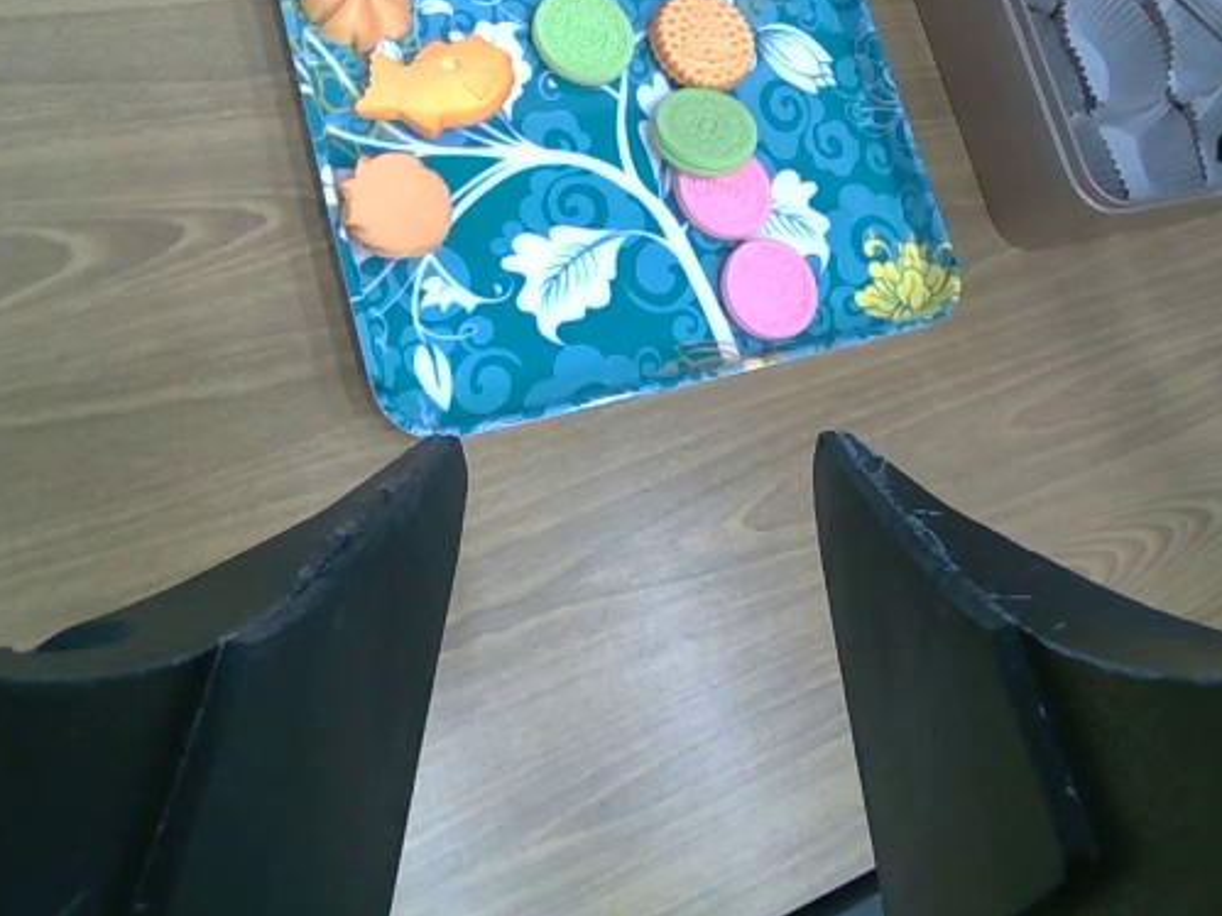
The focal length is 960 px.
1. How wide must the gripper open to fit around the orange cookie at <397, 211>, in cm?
3.9 centimeters
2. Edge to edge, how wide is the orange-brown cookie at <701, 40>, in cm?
4.7 centimeters
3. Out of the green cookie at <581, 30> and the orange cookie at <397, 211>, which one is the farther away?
the green cookie
